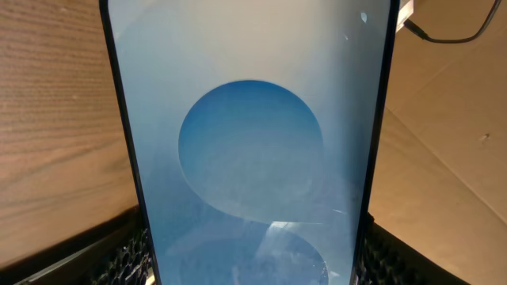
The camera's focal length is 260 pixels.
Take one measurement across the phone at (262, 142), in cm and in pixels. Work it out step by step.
Physical size ≈ 7.7 cm
Edge pixels: (127, 142), (377, 142)
Size in the image = 377 - 127 = 250 px
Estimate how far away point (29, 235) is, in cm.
25.2
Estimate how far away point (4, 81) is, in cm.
12.1
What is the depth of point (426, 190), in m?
0.745
